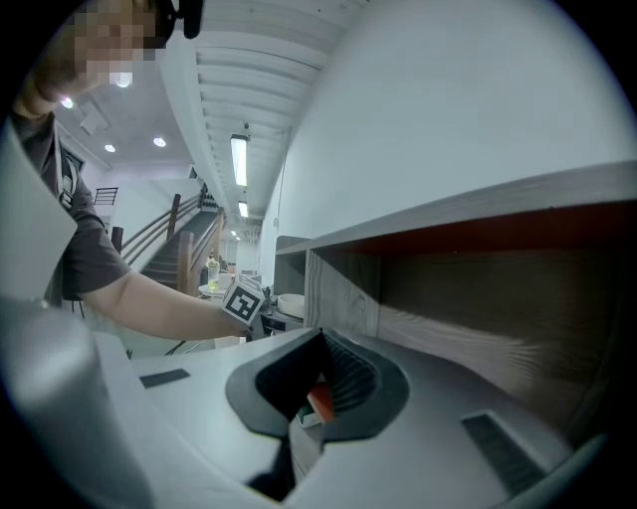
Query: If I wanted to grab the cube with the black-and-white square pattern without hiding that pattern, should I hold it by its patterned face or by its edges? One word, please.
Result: Edges
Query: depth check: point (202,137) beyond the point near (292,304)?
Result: Yep
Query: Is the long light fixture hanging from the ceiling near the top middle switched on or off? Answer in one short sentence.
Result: The light is switched on.
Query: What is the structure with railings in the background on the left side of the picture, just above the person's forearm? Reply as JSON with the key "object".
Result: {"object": "staircase"}
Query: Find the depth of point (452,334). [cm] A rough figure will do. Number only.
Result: 13
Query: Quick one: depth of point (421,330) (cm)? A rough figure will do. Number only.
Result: 17
